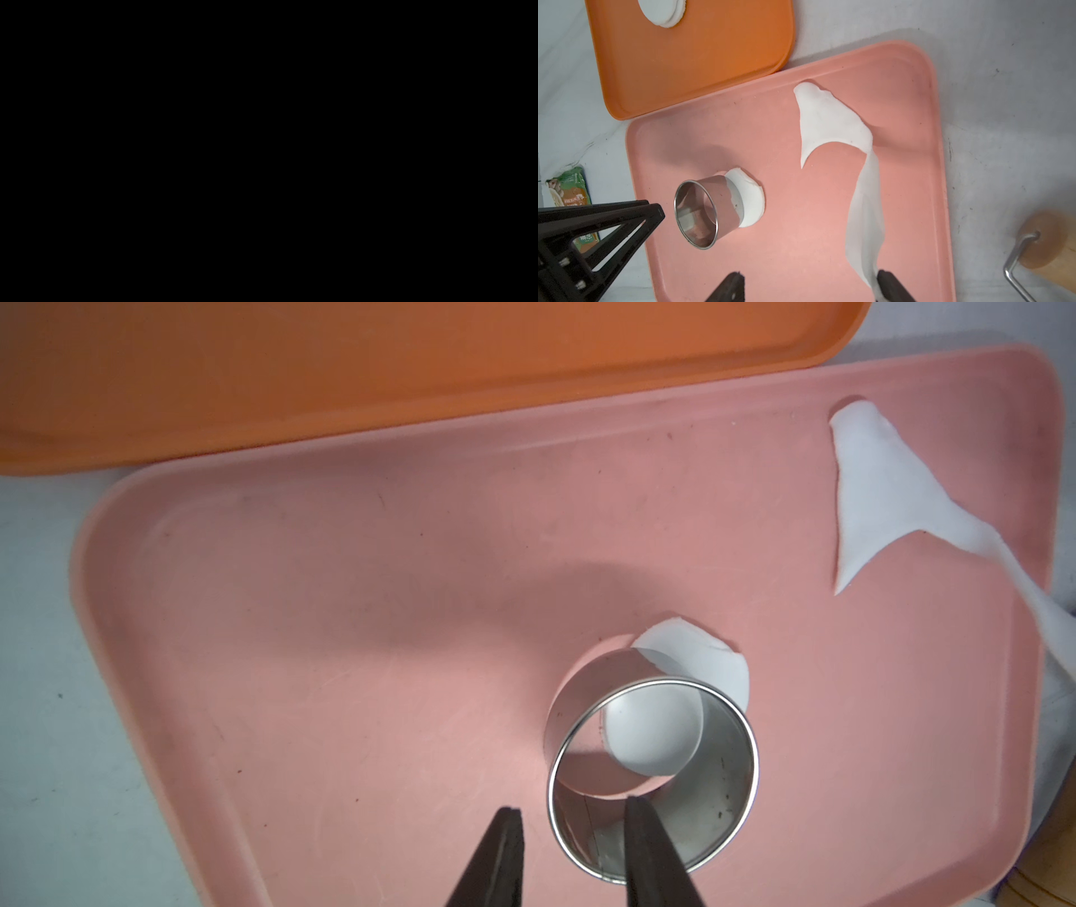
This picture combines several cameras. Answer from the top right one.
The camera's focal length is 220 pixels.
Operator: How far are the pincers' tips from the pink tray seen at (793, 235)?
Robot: Approximately 138 millimeters.
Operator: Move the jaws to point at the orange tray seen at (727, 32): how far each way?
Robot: 93 millimeters to the left, 98 millimeters up.
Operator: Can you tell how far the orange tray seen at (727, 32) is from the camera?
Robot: Approximately 235 millimeters.
